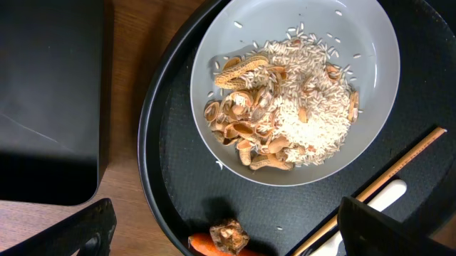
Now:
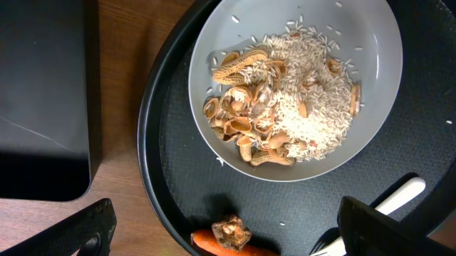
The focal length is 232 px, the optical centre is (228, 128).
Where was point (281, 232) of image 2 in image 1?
[278, 236]
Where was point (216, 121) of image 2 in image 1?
[216, 124]
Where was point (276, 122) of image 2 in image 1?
[276, 127]
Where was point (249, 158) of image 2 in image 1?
[249, 162]
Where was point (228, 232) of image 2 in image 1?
[226, 236]
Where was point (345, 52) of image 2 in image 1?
[344, 59]
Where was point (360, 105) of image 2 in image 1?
[358, 112]
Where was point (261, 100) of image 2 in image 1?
[262, 105]
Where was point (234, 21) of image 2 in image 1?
[237, 26]
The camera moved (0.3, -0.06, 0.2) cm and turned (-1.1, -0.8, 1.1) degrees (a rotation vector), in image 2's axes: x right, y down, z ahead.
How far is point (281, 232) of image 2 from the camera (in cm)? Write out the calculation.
Match in image 1: (278, 236)
Lens distortion: small
With the camera's turn undone = (278, 236) rotated by (1.1, 0.8, -1.1) degrees = (283, 230)
Parallax in x = 283 − 281 = 2 px, too small to triangulate
Depth ≈ 27.8 cm
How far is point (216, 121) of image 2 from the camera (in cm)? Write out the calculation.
Match in image 1: (216, 124)
Lens distortion: small
With the camera's turn undone = (216, 124) rotated by (1.1, 0.8, -1.1) degrees = (219, 120)
Parallax in x = 219 − 216 = 3 px, too small to triangulate
Depth ≈ 21.0 cm
